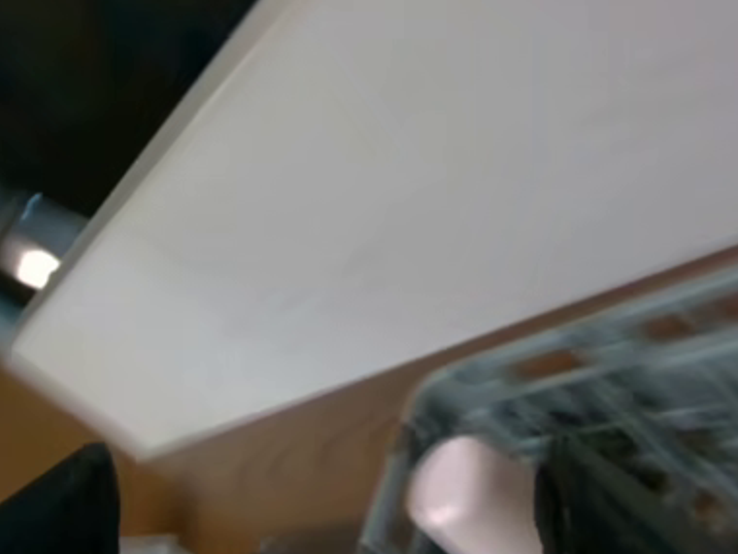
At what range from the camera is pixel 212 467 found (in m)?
0.993

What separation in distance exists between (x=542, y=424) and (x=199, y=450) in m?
0.784

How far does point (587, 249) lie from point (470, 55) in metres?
0.194

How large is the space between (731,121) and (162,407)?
945 millimetres

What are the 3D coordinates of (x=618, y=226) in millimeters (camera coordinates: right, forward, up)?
(197, 517, 41)

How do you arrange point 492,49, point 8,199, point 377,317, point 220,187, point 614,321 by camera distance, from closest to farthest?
1. point 614,321
2. point 492,49
3. point 220,187
4. point 377,317
5. point 8,199

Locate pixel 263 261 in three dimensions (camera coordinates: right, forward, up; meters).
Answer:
(-0.121, 0.705, 0.018)

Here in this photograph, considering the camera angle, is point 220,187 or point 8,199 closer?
point 220,187

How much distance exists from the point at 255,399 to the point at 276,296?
262mm

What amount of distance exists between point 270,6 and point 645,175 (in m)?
0.313

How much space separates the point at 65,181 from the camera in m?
0.886

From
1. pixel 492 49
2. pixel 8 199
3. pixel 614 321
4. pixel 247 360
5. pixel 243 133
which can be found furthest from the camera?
pixel 8 199

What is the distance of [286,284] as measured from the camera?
0.721m

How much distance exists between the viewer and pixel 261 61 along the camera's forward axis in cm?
52.2

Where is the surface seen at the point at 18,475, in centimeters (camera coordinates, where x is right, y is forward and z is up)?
(-67.4, 116.0, -38.1)

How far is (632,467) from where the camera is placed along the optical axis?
0.414 meters

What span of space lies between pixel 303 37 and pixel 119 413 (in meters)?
0.925

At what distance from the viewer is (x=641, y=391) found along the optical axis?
409 millimetres

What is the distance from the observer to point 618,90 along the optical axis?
1.448ft

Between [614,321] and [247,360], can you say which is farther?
[247,360]

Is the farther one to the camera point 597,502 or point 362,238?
point 362,238

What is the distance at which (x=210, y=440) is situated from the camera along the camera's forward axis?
3.532 feet

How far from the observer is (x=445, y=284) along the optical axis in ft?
2.069
